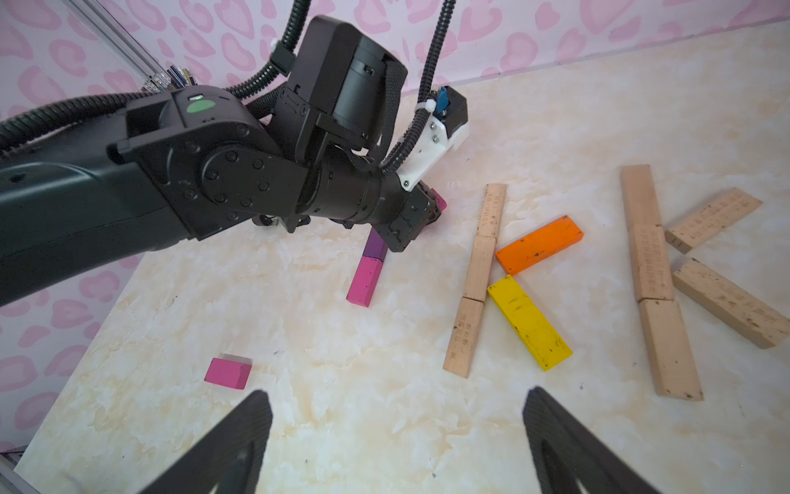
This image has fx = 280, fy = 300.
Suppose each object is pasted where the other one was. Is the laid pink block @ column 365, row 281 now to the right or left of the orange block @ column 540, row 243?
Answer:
right
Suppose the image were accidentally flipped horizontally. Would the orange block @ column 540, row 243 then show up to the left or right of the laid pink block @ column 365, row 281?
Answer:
left
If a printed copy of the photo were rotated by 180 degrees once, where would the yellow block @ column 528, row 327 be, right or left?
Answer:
left
